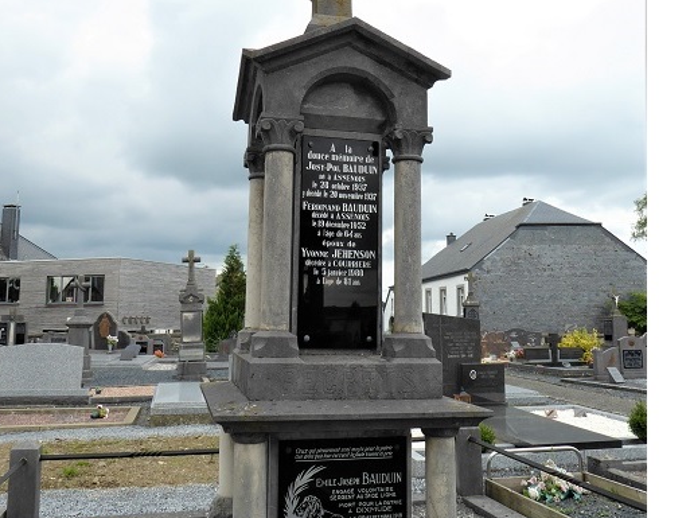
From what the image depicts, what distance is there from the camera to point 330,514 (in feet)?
14.6

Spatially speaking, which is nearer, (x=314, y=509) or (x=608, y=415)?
(x=314, y=509)

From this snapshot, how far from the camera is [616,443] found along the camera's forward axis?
8.37 metres

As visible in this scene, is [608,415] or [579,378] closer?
[608,415]

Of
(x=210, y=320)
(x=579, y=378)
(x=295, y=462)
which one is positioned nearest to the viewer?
(x=295, y=462)

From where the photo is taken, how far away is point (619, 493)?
8217 millimetres

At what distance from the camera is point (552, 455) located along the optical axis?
416 inches

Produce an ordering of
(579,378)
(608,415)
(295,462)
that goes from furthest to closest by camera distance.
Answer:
(579,378) → (608,415) → (295,462)

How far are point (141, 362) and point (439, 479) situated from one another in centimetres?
2678

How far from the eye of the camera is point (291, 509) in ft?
14.4

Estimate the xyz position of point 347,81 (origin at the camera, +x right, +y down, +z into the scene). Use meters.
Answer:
(0.02, -1.40, 4.89)

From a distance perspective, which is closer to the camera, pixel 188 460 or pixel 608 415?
pixel 188 460

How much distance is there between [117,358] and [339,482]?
1153 inches

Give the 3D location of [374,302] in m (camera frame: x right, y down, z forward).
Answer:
(0.22, 0.33, 4.87)

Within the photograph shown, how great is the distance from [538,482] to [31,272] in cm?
4476

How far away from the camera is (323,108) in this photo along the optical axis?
4.81 metres

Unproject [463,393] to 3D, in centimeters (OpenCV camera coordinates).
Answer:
(299, 341, 1645)

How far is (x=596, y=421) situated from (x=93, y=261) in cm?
3983

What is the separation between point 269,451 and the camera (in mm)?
4316

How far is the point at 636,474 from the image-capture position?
359 inches

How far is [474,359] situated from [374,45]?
13797 mm

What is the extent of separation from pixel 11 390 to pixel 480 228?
3985 centimetres

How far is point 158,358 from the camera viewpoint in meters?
30.9
